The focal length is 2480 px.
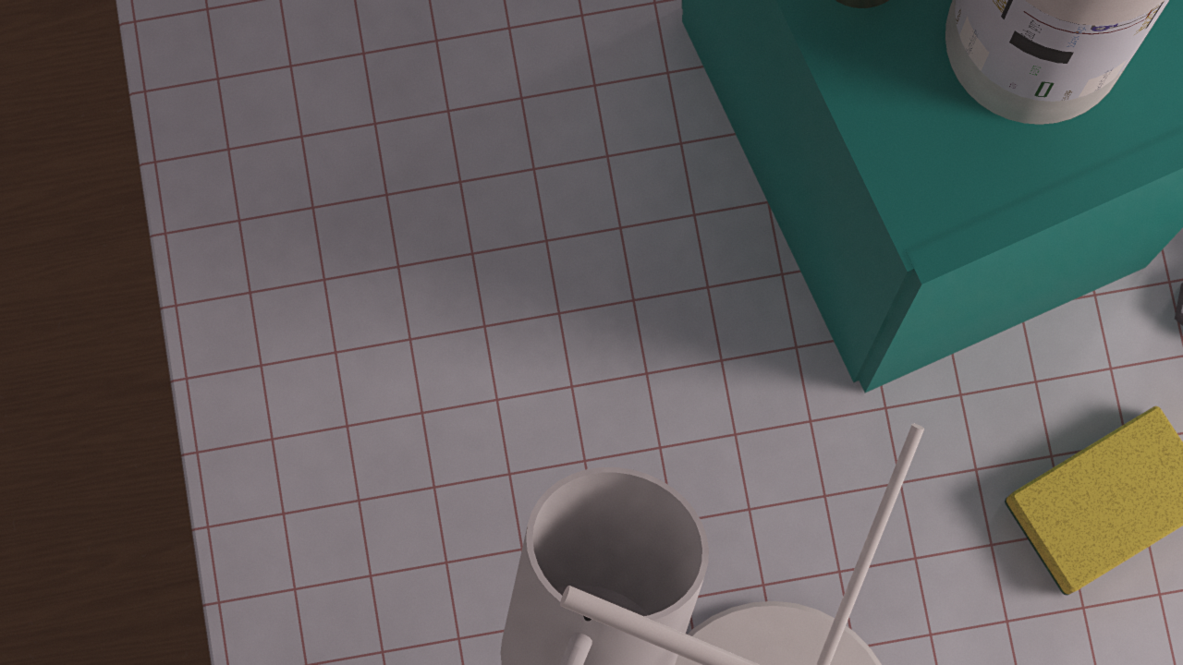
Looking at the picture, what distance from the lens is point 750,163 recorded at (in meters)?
1.519

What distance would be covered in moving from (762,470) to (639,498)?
1.067 feet

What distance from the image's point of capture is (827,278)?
4.654ft

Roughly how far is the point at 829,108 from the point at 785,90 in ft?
0.321

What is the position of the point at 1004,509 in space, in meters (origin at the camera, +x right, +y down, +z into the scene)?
(0.246, 0.106, 1.478)

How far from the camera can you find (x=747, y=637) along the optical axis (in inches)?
57.22

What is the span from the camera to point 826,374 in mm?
1495

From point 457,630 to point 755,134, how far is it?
0.343 metres

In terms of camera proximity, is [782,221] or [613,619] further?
[782,221]

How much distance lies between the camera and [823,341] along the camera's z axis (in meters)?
1.499

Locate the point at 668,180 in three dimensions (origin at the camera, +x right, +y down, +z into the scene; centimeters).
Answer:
(4.7, -9.3, 152.0)

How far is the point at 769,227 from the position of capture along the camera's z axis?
151.3 cm

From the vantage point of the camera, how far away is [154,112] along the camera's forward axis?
1536 millimetres

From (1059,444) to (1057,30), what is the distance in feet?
1.579

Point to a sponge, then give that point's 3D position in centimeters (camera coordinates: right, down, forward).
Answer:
(1104, 501), at (30.0, 9.9, 144.9)

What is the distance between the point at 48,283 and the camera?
246.5cm

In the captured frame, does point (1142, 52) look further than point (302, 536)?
No
